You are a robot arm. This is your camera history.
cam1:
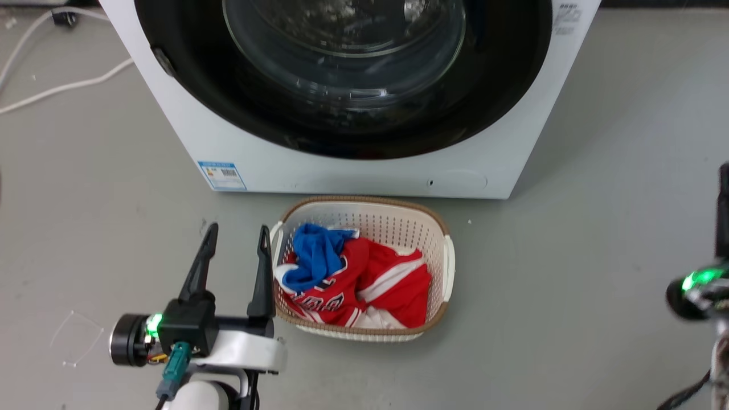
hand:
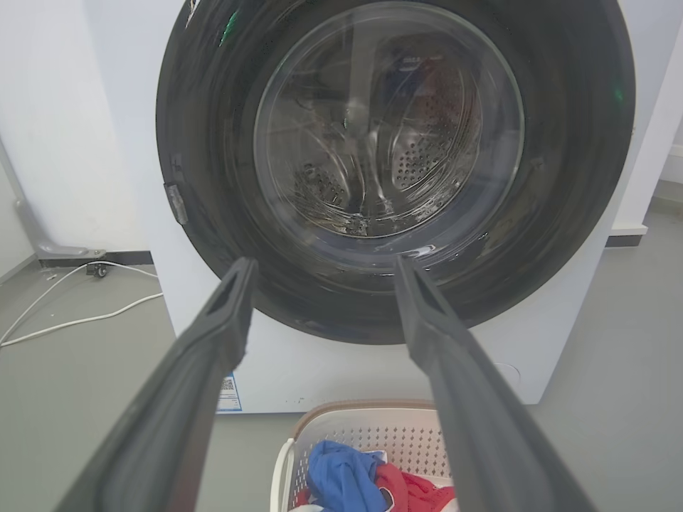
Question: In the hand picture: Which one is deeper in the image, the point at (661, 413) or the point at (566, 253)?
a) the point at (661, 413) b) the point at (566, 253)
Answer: a)

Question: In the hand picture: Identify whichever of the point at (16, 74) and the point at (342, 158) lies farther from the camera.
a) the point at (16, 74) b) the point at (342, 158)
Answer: a)

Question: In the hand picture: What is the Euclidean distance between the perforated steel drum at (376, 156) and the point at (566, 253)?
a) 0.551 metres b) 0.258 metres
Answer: b)

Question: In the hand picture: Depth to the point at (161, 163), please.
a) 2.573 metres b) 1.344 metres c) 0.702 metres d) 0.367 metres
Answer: d)

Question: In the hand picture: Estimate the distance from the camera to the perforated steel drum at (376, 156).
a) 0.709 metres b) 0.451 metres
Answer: b)

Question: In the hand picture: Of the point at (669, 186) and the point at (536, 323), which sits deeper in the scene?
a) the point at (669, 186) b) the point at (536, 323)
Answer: a)

